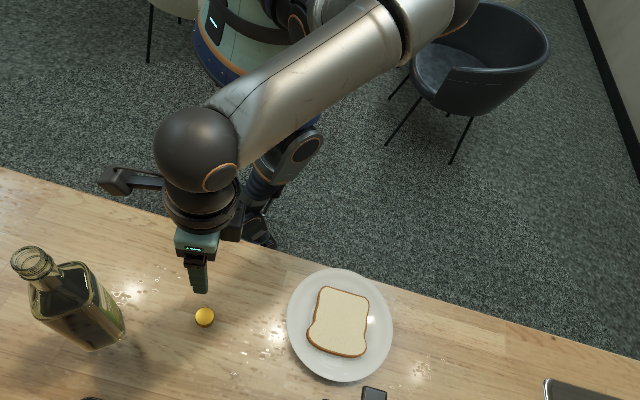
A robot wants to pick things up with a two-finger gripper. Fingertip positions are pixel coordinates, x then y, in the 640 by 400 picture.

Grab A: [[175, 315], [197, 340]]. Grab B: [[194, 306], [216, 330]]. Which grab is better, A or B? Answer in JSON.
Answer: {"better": "B", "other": "misses"}

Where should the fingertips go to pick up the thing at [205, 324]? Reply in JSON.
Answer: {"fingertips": [[189, 322], [220, 315]]}

